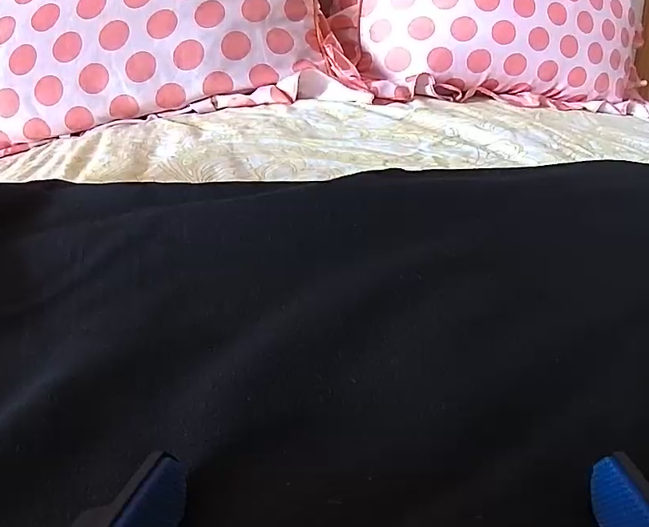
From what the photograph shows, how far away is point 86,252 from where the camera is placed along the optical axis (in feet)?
0.635

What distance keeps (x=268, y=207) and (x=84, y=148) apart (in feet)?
0.783

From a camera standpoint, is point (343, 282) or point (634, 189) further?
point (634, 189)

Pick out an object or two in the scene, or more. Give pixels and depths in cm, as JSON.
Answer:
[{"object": "black pants", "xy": [311, 345], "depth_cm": 14.7}]

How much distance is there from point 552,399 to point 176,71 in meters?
0.416

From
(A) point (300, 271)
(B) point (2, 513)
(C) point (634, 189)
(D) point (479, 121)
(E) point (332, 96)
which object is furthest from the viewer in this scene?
(E) point (332, 96)

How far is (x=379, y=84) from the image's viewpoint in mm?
454

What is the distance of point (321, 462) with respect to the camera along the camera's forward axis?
0.112m

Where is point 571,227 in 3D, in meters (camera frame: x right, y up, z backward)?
(0.110, 0.018, -0.202)

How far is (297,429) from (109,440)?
53 mm

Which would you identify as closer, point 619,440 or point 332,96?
point 619,440

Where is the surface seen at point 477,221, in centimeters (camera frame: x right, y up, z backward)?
(6.5, 1.9, -20.5)

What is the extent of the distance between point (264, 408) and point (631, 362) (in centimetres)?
11.6

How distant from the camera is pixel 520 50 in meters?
0.480

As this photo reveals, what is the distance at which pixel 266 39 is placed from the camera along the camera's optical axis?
1.435ft

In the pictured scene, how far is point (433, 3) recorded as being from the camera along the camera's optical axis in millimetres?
463

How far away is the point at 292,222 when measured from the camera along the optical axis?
20.3cm

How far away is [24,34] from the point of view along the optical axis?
1.173ft
